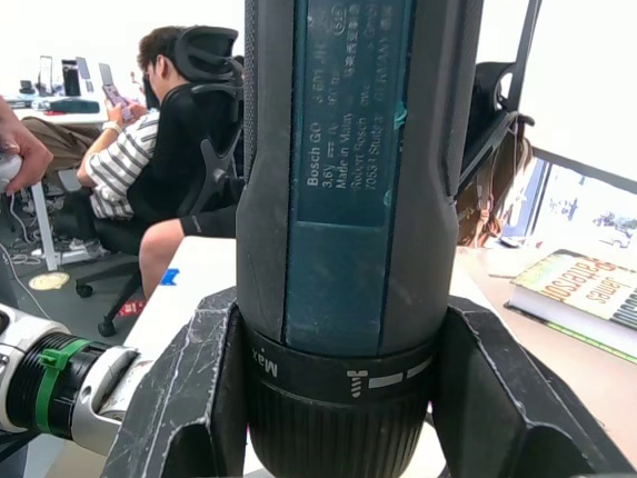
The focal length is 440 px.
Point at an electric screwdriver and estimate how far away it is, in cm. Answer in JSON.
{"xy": [359, 81], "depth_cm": 5.8}
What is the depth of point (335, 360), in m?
0.067
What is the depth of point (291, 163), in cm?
6.2
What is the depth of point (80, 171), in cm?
140.1
